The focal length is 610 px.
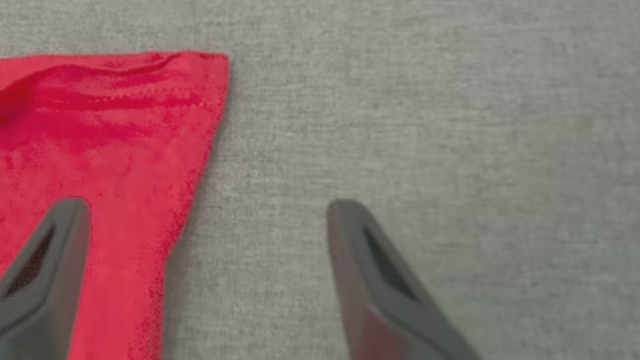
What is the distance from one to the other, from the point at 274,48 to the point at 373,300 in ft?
0.417

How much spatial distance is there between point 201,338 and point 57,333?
8.3 centimetres

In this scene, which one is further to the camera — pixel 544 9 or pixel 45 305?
pixel 544 9

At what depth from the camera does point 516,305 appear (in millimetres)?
170

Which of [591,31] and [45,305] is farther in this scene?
[591,31]

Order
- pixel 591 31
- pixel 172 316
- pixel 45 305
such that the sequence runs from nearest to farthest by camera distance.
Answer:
pixel 45 305, pixel 172 316, pixel 591 31

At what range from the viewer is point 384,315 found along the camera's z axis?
8.6cm

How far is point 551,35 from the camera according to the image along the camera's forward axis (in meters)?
0.206

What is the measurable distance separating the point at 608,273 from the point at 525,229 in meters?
0.023

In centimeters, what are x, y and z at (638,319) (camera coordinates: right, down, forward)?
(8.0, 3.6, 17.1)

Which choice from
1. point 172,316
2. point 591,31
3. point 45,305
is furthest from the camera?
point 591,31

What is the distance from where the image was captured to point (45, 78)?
0.606 ft

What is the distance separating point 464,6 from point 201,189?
106 millimetres

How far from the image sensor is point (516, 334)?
6.57 inches

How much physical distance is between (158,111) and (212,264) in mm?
54

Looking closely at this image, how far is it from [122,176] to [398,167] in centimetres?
8.2

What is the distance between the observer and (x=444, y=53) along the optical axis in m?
0.201

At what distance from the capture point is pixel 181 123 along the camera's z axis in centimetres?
18.5

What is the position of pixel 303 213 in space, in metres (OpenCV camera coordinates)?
(-0.005, 0.010, 0.176)

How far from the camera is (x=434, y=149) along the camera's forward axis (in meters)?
0.186

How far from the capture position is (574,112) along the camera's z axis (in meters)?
0.194

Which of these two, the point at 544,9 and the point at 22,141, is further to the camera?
the point at 544,9

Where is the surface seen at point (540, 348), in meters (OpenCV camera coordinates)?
(0.055, 0.043, 0.166)
